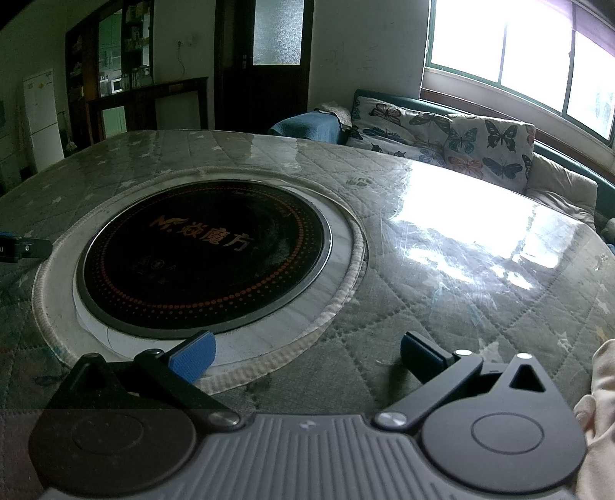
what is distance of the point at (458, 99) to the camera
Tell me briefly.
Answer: I'd say 1.62 meters.
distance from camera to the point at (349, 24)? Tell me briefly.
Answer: The camera is 1.39 meters from the point at (349, 24).
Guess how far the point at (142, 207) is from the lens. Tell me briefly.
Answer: I'd estimate 0.28 meters.
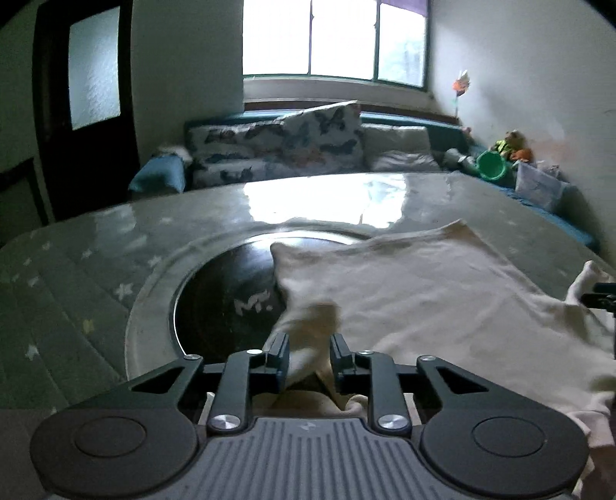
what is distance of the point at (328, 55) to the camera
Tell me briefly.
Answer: I'd say 2.19 meters.
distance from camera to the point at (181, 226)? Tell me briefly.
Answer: The camera is 0.38 meters from the point at (181, 226).
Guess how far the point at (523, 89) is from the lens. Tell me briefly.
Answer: I'd estimate 1.46 meters.
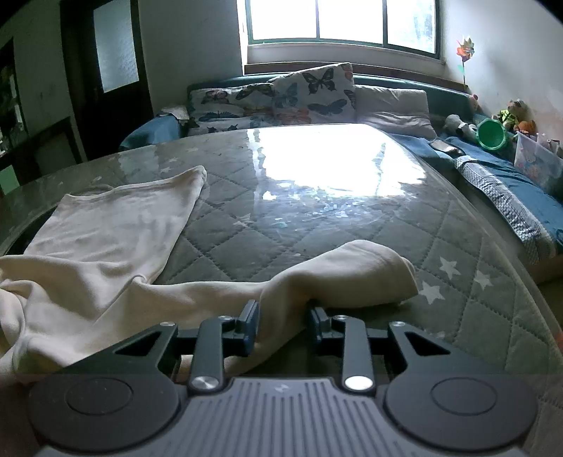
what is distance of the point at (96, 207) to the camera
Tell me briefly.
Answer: I'd say 0.32 meters.
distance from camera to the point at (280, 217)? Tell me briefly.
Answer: The camera is 0.26 meters from the point at (280, 217).
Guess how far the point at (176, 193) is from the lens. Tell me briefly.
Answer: I'd estimate 0.32 meters.
